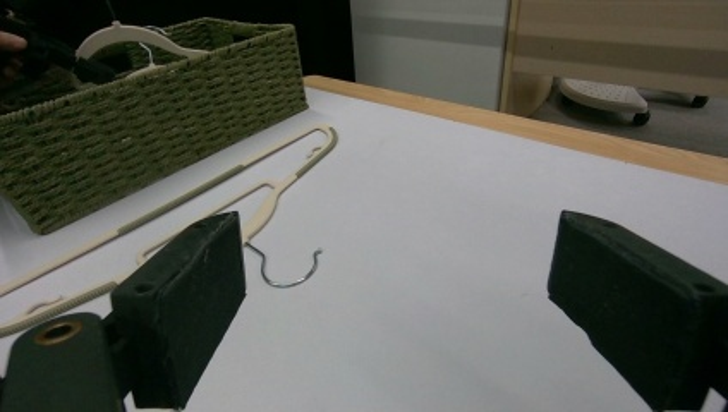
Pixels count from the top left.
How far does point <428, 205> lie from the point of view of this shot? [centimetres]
Around 36.1 centimetres.

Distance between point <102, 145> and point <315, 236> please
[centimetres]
Around 25.8 centimetres.

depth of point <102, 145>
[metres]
Around 0.395 metres.

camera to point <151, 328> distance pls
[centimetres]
Around 6.2 centimetres.

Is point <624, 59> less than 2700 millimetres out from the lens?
Yes.

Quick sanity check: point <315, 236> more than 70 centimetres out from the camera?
No.

